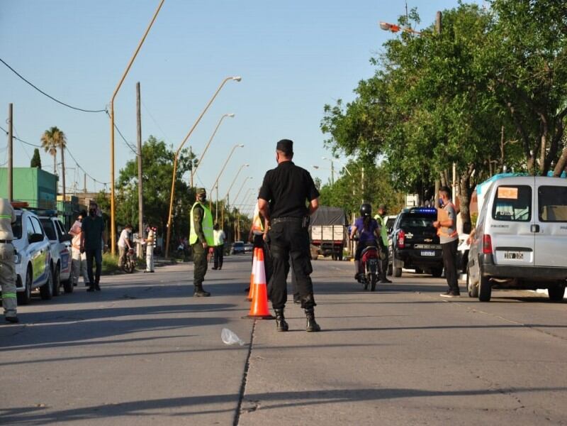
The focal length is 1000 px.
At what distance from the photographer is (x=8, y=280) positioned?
13.7m

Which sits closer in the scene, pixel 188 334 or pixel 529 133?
pixel 188 334

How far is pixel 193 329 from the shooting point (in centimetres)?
1198

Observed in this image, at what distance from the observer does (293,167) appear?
11.4 metres

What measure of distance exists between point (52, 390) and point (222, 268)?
29.5m

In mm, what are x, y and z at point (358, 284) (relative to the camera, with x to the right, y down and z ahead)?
(1713, 1632, 22844)

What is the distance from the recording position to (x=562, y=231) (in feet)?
53.8

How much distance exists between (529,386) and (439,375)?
0.76 meters

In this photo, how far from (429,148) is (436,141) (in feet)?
2.48

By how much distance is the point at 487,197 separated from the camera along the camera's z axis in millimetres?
17125

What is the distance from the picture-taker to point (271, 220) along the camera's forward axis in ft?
37.9

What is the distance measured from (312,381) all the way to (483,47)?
69.8 feet

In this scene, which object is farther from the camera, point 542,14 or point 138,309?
point 542,14

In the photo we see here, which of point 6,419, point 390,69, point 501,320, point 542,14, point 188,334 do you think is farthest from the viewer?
point 390,69

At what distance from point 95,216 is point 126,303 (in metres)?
5.29

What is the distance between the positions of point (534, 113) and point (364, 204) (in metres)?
10.8

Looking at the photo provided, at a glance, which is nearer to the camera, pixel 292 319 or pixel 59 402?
pixel 59 402

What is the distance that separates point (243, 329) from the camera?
1179 cm

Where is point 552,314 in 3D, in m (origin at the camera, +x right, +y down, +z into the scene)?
(3.99, 1.51, 14.80)

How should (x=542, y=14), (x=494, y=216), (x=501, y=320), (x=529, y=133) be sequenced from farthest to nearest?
(x=529, y=133) > (x=542, y=14) > (x=494, y=216) > (x=501, y=320)

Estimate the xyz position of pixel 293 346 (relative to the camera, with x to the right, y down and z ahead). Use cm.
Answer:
(10, 136, 1012)

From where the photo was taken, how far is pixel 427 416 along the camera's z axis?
21.4 ft

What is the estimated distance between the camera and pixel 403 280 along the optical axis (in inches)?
1040
